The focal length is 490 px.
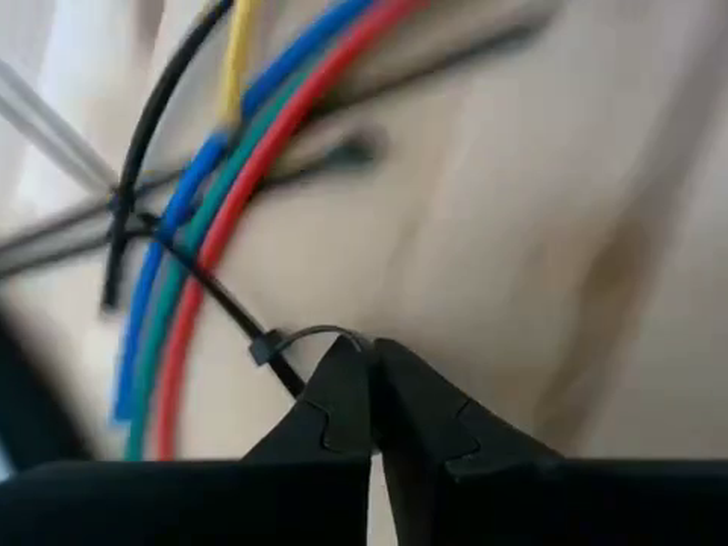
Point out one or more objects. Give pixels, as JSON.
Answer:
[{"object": "coloured wires", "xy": [205, 214]}, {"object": "thin black zip tie strand", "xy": [316, 329]}]

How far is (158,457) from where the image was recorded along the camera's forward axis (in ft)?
0.430

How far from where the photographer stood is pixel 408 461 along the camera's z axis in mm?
74

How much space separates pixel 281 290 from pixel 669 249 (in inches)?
3.15

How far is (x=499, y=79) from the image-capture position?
10.2 centimetres

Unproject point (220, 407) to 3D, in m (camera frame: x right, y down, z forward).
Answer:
(-0.037, 0.035, 0.125)

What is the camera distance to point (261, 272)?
0.394 ft

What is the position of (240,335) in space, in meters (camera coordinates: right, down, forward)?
(-0.031, 0.016, 0.123)

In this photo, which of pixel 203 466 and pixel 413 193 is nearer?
pixel 203 466

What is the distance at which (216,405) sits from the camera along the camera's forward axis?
0.125m

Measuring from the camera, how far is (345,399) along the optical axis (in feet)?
0.244

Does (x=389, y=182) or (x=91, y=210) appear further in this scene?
(x=91, y=210)

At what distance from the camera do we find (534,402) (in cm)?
10.0

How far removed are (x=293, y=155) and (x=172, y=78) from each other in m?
0.042

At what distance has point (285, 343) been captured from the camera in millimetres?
117

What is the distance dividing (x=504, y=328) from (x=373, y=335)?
0.028 m

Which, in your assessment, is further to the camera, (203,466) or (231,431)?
(231,431)

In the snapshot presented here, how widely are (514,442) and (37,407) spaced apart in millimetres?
142
